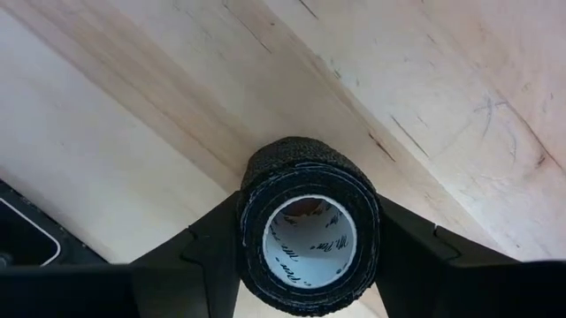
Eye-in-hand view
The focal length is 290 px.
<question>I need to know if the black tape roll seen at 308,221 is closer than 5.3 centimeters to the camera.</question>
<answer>Nope.</answer>
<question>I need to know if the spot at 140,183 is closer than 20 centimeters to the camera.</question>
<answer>Yep.</answer>
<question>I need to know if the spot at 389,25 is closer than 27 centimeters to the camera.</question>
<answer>Yep.</answer>
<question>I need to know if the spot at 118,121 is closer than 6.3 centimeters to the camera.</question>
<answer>Nope.</answer>
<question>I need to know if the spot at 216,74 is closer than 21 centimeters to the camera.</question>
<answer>Yep.</answer>
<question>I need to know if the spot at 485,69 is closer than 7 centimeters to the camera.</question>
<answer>Nope.</answer>
